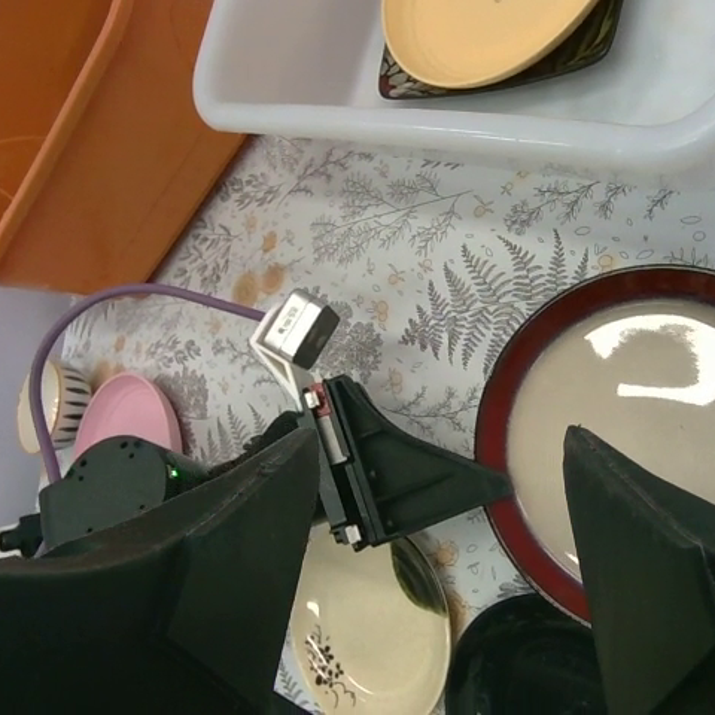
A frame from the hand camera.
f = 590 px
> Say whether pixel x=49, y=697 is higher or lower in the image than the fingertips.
lower
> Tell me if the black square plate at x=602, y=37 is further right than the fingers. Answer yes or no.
yes
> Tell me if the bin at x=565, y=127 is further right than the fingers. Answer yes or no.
yes
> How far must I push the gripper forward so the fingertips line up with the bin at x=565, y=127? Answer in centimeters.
16.2
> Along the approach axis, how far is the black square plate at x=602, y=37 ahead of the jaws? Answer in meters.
0.297
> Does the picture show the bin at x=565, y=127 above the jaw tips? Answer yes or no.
yes
